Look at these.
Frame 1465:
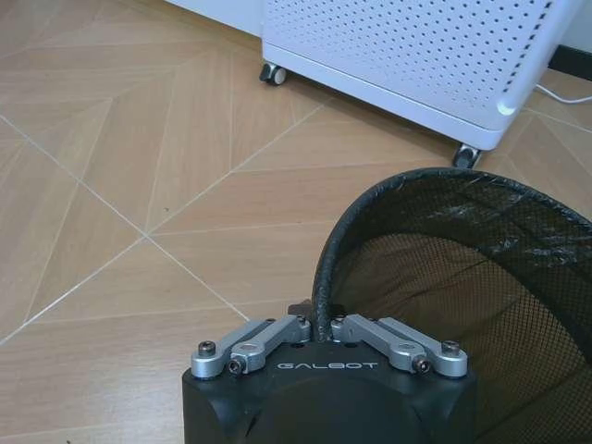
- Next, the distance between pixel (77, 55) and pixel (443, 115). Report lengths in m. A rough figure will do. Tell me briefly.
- Around 0.98 m, point to point.
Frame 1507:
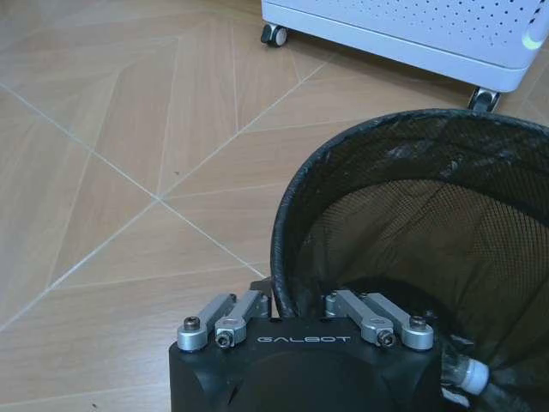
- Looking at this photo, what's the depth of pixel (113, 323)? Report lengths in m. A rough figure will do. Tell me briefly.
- It's roughly 0.44 m from the lens.
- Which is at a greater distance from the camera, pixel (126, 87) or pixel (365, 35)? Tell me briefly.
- The more distant is pixel (126, 87).
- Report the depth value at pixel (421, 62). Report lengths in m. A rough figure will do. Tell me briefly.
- That's 0.64 m.
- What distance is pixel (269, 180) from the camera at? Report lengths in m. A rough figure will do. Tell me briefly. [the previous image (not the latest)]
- 0.69 m or so.
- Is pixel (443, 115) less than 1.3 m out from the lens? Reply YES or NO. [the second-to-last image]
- YES
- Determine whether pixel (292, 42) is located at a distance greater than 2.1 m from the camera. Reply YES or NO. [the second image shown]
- NO
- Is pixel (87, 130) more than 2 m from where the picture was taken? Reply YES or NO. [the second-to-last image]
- NO
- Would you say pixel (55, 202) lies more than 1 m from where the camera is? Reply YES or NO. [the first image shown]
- NO
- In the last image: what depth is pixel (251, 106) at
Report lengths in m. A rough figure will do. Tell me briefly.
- Estimated at 0.70 m.
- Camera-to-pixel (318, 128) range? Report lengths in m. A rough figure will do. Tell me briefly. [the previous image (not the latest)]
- Estimated at 0.80 m.
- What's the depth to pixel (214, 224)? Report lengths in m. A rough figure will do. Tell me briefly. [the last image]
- It's 0.52 m away.
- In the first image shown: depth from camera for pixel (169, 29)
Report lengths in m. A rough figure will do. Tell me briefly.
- Roughly 1.12 m from the viewpoint.
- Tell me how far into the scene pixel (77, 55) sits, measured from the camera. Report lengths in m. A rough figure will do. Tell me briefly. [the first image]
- Pixel (77, 55) sits about 1.00 m away.
